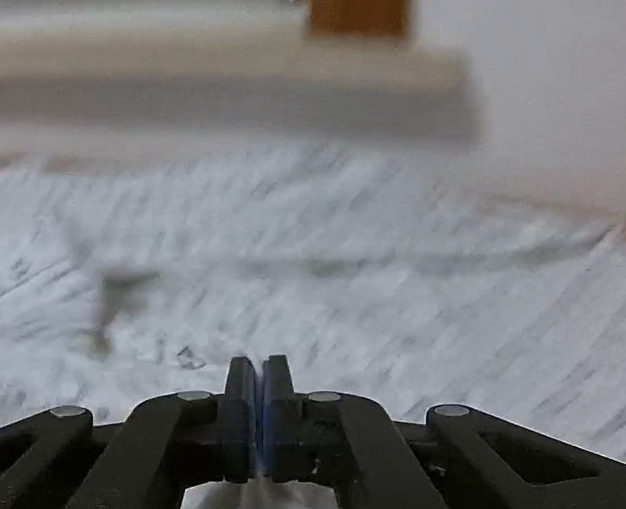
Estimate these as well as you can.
Of the point at 29,258 and the point at 331,342, the more distant from the viewpoint is the point at 29,258.
The estimated depth of the point at 461,274 from the camera is 320 millimeters.
In this photo, of the point at 474,490 and the point at 524,38, the one closer to the camera is the point at 474,490.
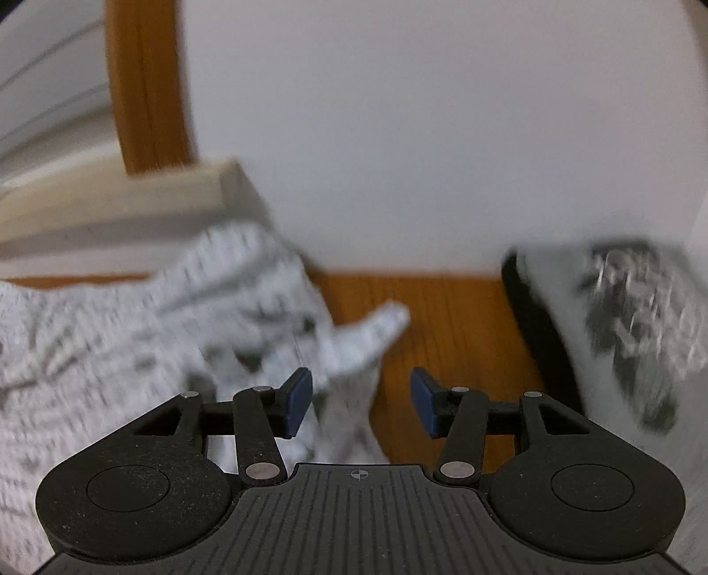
Of the point at 528,189 and the point at 359,404, the more distant from the viewpoint is the point at 528,189.
The estimated depth of the point at 444,489 from the camera is 53 millimeters.
In this photo, of the point at 163,115 and the point at 572,143, the one closer to the camera is the point at 163,115.
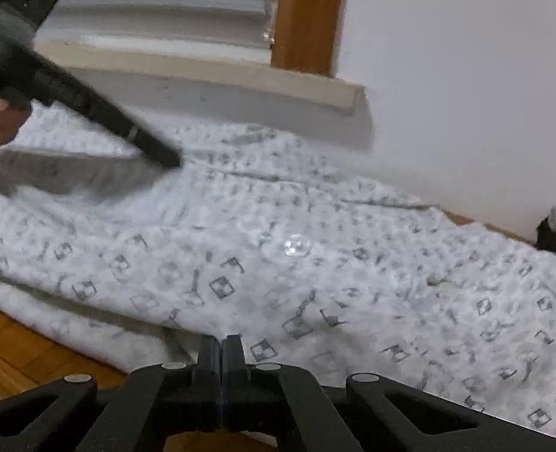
Of the point at 233,323 and the point at 189,1, the more distant from the viewpoint is the point at 189,1.
The estimated depth of the point at 195,238 from the camera is 257 millimeters.
In this photo, of the point at 469,307 and the point at 121,30, the one closer to the camera is the point at 469,307.
